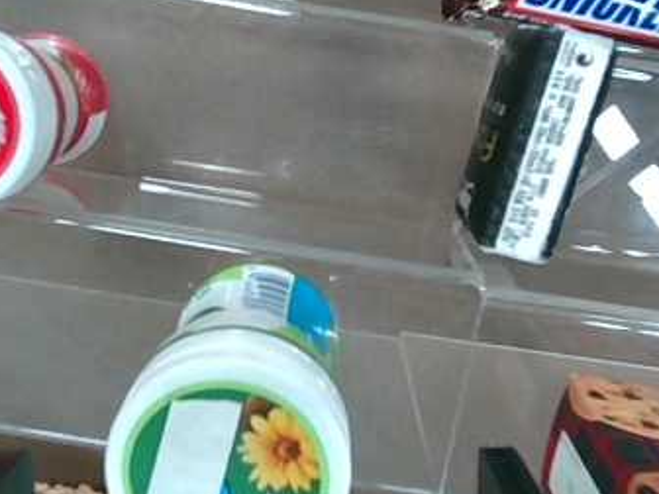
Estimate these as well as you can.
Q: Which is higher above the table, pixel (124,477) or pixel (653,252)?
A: Of pixel (124,477) and pixel (653,252), pixel (124,477) is higher.
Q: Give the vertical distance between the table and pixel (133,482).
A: Pixel (133,482) is 9.1 inches above the table.
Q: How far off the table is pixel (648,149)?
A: Measured up from the table, pixel (648,149) is at 0.8 inches.
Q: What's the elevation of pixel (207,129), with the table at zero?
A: Relative to the table, the height of pixel (207,129) is 0.0 inches.
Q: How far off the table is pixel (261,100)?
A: Relative to the table, the height of pixel (261,100) is 0.0 inches.
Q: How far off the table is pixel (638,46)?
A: Relative to the table, the height of pixel (638,46) is 1.7 inches.
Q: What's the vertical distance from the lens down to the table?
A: The camera is 15.1 inches above the table.
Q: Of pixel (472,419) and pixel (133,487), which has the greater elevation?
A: The one that's higher is pixel (133,487).
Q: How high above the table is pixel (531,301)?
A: Pixel (531,301) is 5.7 inches above the table.
